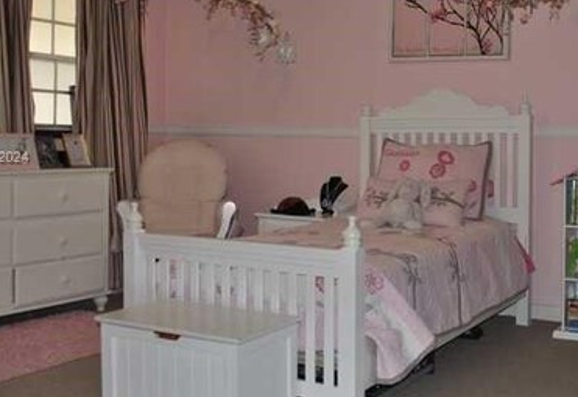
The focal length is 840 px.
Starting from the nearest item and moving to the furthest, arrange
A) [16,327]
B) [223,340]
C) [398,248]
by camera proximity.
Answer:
[223,340] → [398,248] → [16,327]

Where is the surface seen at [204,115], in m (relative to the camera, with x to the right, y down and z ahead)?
(-0.60, -0.60, 6.03)

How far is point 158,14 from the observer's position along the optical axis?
610 centimetres

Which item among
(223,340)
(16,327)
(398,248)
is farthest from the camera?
(16,327)

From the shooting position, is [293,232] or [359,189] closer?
[293,232]

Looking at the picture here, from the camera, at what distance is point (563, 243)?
4.62m

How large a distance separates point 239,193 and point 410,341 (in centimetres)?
297

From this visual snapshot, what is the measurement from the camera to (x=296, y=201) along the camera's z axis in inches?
204

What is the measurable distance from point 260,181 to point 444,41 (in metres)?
1.61

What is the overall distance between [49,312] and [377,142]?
2.22 m

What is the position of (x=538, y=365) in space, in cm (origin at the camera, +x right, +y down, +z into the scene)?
(116, 77, 389)

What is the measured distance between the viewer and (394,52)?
5.19 meters

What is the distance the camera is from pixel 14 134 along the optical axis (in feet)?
15.9

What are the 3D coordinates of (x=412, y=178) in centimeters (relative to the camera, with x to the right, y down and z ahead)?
(67, -11, 453)

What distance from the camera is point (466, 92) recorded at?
496cm

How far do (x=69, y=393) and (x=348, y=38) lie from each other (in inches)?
115

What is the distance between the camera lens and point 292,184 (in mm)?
5650

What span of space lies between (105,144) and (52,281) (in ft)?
3.60

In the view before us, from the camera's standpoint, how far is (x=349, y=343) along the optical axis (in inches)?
115

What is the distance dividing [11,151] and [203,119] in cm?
161

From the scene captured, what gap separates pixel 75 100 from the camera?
5.41 metres

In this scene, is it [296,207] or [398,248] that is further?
[296,207]

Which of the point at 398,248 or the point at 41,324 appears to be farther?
the point at 41,324
